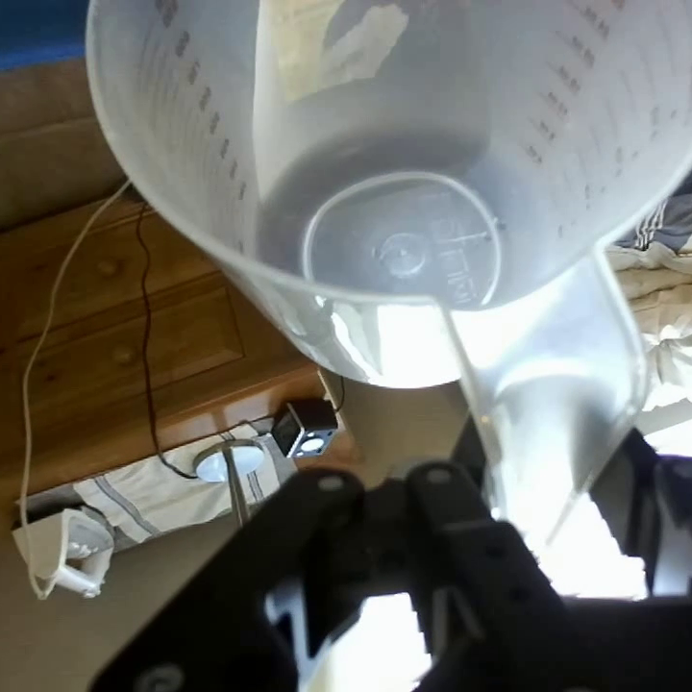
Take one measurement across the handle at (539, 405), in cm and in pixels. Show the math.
Physical size ~ 3.4 cm
Opposite edges: (475, 421), (644, 380)
Size in pixels = sqrt((644 - 475)**2 + (421 - 380)**2) = 174 px
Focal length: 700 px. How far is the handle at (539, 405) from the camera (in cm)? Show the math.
Depth = focal length * physical size / size in pixels = 700 * 3.4 / 174 = 13.7 cm
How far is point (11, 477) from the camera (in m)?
1.251
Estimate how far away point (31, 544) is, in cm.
128.3
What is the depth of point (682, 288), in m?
1.388
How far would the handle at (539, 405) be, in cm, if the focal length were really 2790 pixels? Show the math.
Depth = focal length * physical size / size in pixels = 2790 * 3.4 / 174 = 54.5 cm
